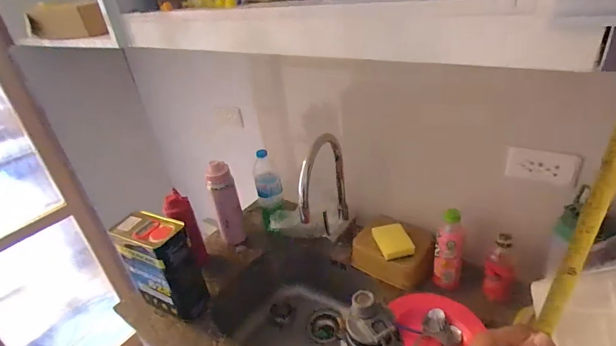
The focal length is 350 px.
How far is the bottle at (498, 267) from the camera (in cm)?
76.0
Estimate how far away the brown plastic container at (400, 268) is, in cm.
90.3
